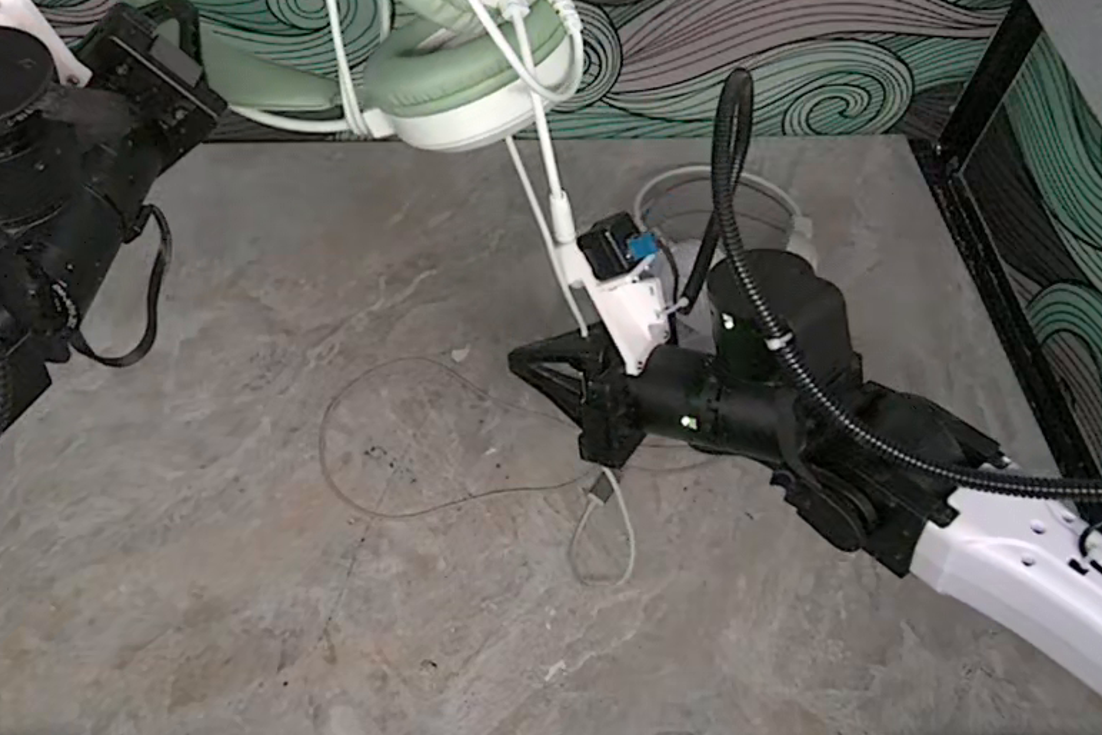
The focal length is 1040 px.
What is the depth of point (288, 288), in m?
1.122
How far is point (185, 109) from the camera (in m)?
0.473
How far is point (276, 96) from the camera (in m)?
0.528
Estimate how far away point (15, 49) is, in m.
0.376
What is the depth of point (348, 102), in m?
0.506
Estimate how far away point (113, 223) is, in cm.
44.3
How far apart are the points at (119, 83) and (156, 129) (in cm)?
2.6
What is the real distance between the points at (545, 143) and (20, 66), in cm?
21.2
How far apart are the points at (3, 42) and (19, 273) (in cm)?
8.8
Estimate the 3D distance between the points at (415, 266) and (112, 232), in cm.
71.0
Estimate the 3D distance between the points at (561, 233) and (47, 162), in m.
0.227
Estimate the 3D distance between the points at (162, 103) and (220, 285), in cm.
66.6
